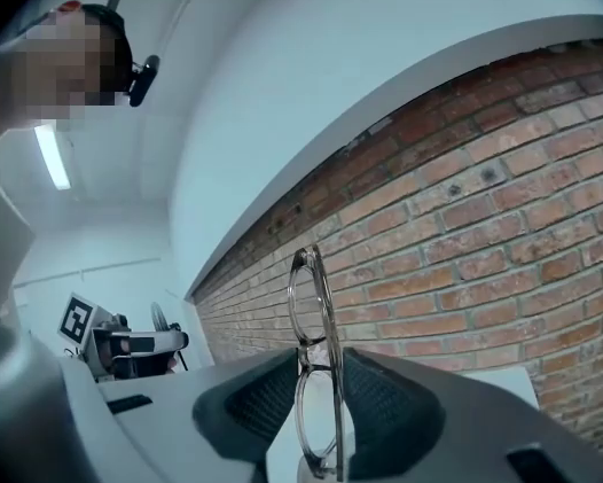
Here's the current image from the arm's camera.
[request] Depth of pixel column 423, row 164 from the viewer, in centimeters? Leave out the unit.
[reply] 33.5
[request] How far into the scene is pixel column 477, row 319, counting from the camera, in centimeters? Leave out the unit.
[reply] 24.6
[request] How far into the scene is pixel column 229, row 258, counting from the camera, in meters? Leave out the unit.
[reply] 1.108
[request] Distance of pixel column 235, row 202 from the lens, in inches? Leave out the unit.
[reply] 26.9
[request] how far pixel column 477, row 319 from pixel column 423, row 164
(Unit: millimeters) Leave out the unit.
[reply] 382
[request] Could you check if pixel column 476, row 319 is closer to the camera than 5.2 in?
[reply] no
